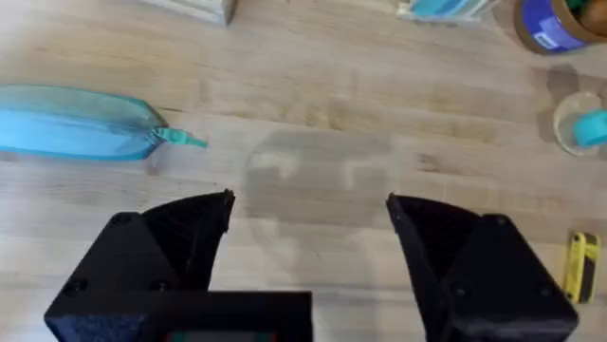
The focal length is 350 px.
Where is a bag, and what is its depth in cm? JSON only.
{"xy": [76, 123], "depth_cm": 38.6}
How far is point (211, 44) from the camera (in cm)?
46.6
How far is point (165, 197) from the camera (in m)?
0.46
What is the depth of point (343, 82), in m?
0.49
